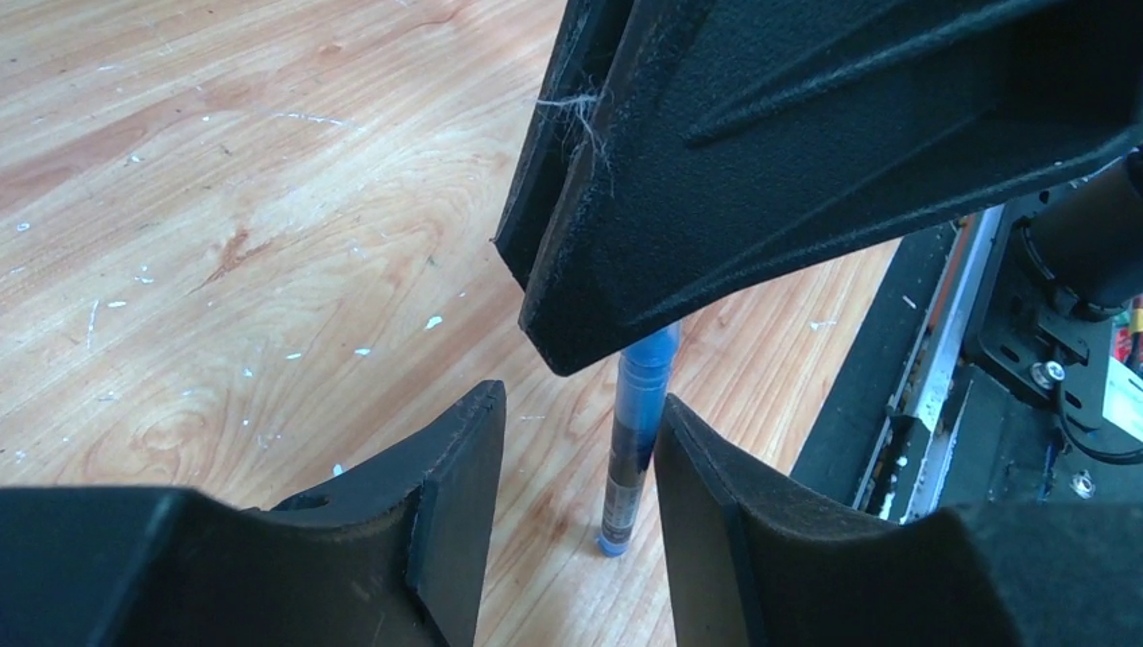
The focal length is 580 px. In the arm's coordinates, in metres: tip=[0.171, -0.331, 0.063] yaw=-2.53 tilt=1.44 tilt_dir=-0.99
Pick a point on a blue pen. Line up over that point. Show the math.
Blue pen: at (649, 356)
Going straight down, the gripper lands at: (579, 401)
Error right in the picture: about -0.001 m
Error up in the picture: about -0.016 m, ignoring height (the point only appears above the landing spot because of the viewpoint)
Picture right, in the arm's axes = (cos(yaw), sin(yaw)) = (cos(-2.53), sin(-2.53)) = (-0.819, -0.574)
Picture up, in the arm's axes = (-sin(yaw), cos(yaw)) = (0.574, -0.819)
Move = error right * picture right + error up * picture up = -0.001 * (-0.819, -0.574) + (-0.016) * (0.574, -0.819) = (-0.008, 0.014) m
New position = tip + move = (0.171, -0.331) + (-0.008, 0.014) = (0.163, -0.317) m
Length of the move = sqrt((-0.008)^2 + 0.014^2) = 0.016 m
Already lined up (within 0.02 m)? 0.016 < 0.02, so yes
